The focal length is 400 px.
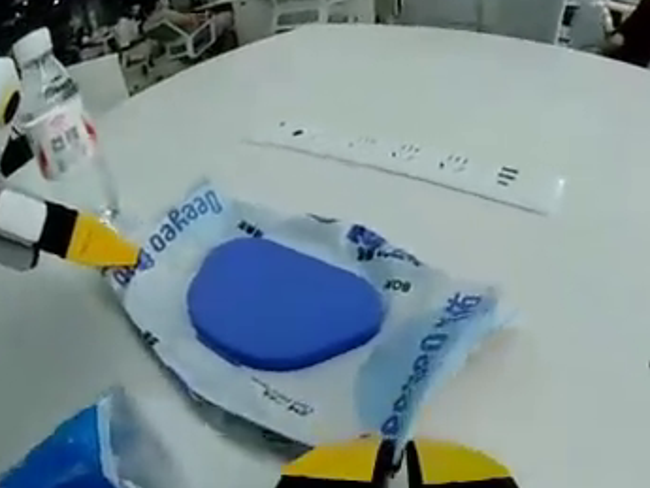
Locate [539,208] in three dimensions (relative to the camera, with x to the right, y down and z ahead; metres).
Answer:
(0.148, -0.027, 0.248)

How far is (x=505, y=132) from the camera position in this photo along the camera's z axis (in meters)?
0.341

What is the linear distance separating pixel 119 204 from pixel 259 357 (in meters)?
0.252

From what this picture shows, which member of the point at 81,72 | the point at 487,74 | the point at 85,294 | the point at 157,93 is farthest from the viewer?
the point at 81,72

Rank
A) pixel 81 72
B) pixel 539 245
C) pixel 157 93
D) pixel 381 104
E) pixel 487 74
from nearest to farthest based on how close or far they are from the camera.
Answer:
pixel 539 245 < pixel 381 104 < pixel 487 74 < pixel 157 93 < pixel 81 72

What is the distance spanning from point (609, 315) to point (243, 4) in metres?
4.331

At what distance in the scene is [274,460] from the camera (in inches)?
5.88

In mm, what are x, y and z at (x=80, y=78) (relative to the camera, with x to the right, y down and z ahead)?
(-1346, -880, 1706)

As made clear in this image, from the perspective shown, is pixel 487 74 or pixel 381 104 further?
pixel 487 74

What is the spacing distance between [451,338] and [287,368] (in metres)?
0.074

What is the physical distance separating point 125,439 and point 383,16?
12.923ft

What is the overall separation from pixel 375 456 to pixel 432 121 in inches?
13.68

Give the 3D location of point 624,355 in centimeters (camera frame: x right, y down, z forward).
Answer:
(14.7, 5.5, 15.1)

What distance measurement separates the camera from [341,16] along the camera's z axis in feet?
9.110

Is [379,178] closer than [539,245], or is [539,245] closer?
[539,245]

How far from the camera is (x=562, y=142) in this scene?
319 mm

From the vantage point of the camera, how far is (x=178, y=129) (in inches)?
18.58

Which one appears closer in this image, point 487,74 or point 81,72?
point 487,74

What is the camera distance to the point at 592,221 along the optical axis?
229mm

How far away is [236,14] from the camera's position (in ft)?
12.039

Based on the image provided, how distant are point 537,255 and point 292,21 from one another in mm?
3038

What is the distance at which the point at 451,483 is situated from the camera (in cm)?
7.7

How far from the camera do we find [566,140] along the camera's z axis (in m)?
0.320
